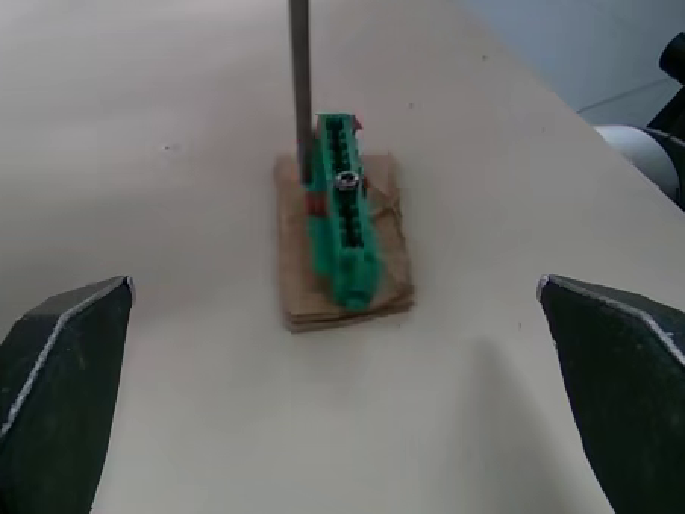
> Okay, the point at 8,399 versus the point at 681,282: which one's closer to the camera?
The point at 8,399
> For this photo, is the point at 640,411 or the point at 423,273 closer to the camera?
The point at 640,411
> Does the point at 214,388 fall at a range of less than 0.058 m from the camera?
No
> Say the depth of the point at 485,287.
0.124 m
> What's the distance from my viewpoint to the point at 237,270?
0.125 m
